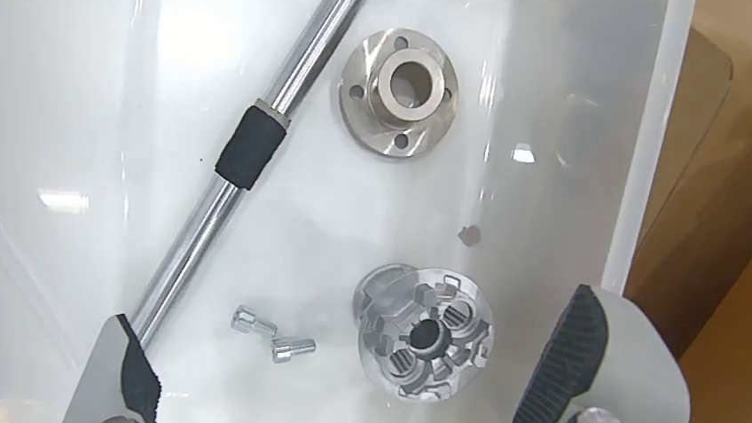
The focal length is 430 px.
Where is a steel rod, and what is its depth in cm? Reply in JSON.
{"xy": [307, 42], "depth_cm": 19.4}
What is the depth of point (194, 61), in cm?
19.5
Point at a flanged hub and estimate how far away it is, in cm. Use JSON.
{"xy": [398, 92], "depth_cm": 19.5}
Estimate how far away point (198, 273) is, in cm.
21.4
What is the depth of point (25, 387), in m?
0.201
